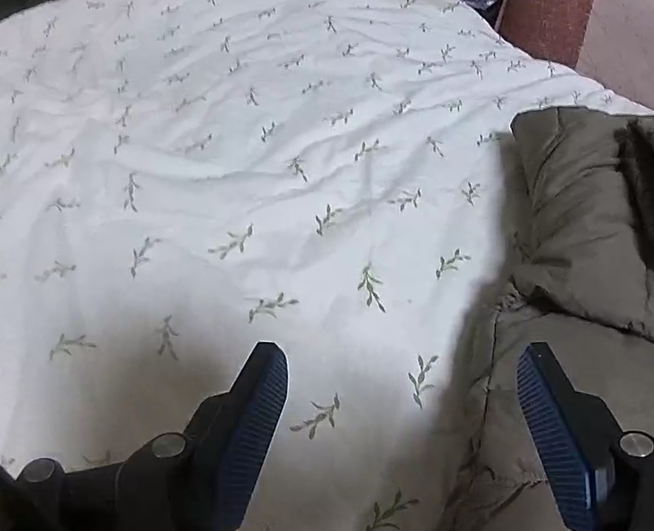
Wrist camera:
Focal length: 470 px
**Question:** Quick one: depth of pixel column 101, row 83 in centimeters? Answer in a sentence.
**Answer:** It's 35.6 cm away.

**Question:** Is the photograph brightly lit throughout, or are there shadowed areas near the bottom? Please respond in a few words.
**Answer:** Shadowed areas near the bottom

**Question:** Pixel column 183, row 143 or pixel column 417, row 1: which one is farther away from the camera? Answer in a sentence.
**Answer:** Pixel column 417, row 1 is deeper.

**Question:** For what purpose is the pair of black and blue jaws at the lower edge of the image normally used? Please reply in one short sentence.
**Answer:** They are normally used to grasp and hold objects.

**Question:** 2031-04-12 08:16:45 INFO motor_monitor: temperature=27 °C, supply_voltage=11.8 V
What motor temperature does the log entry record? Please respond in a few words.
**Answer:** 27 °C

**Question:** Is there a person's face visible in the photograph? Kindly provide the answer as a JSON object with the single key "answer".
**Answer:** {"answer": "no"}

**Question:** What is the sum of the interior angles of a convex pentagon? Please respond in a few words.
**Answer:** 540 degrees

